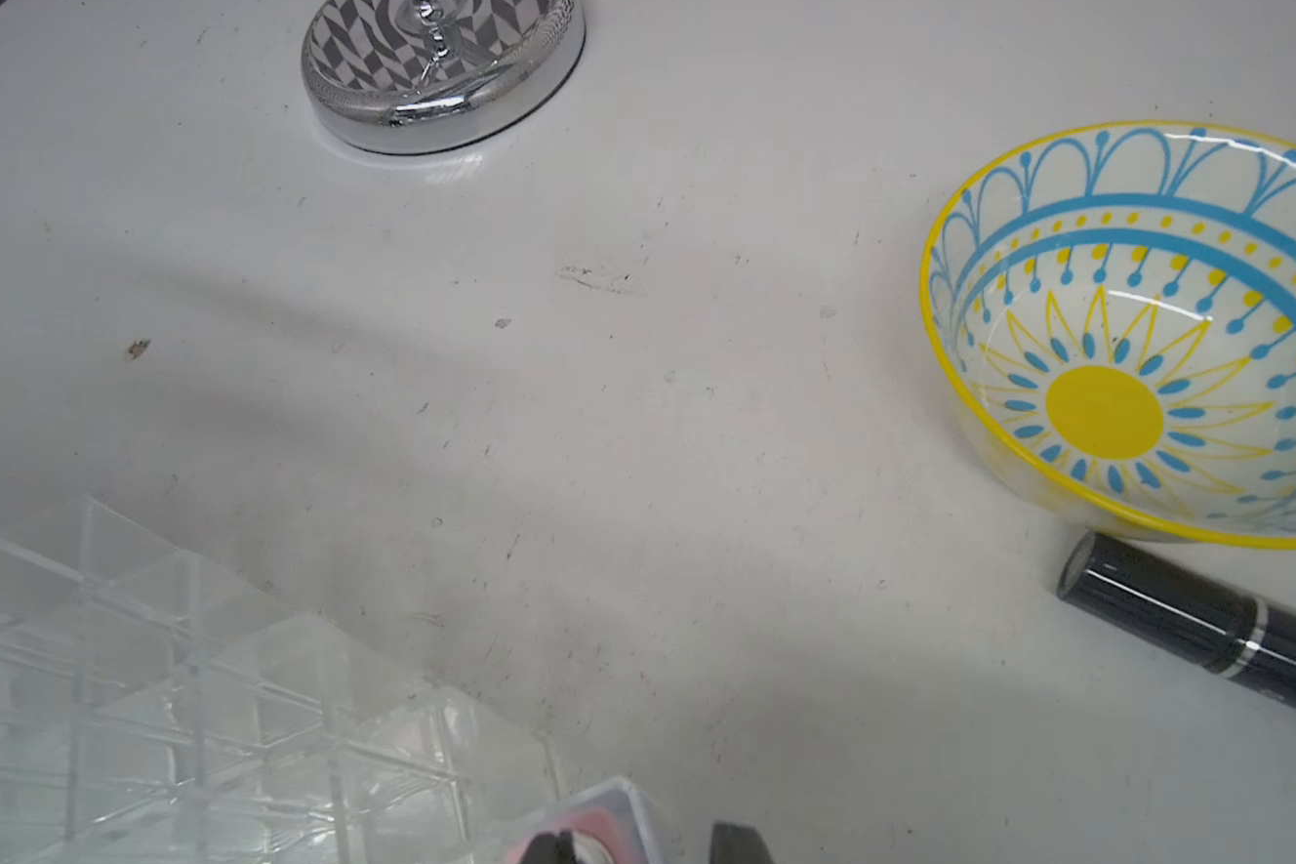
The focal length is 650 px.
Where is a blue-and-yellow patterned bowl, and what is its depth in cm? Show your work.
Pixel: (1197, 203)
Endpoints: (1205, 126), (1205, 540)
Apparent size = 540 - 126 = 414 px
Physical size ≈ 10.5 cm
Distance from the camera = focal length * physical size / apparent size = 650 * 10.5 / 414 = 16.5 cm
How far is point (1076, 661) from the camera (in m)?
0.18
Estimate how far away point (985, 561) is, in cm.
19.1
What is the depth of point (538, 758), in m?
0.18
